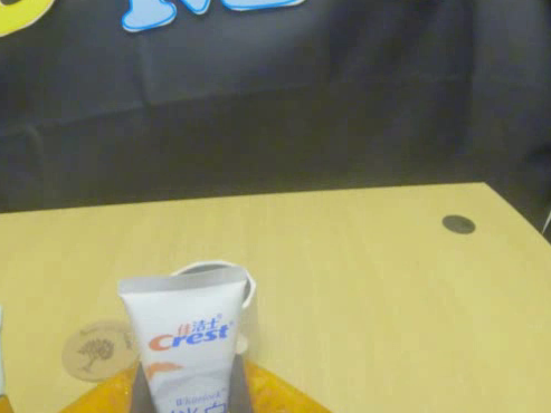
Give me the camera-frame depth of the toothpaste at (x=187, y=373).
10 cm.

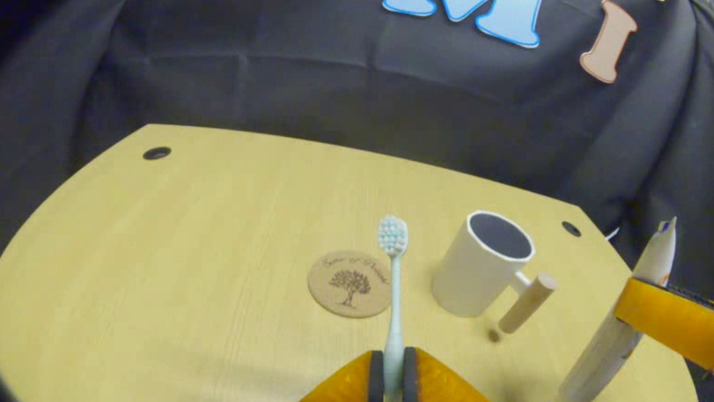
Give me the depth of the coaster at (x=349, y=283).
33 cm.

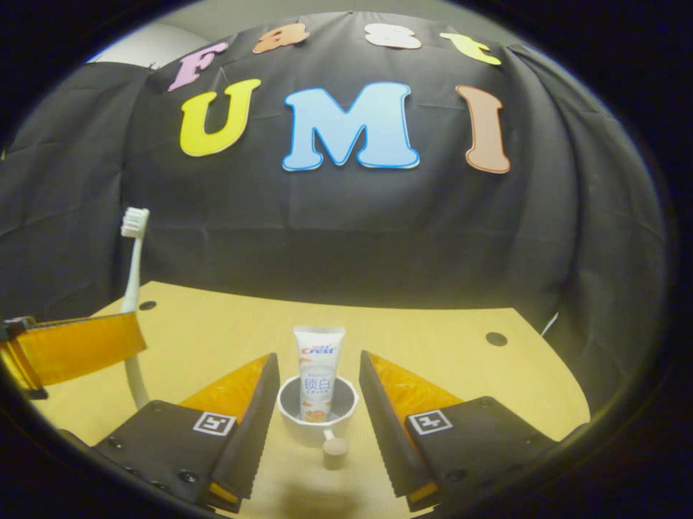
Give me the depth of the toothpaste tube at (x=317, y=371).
18 cm.

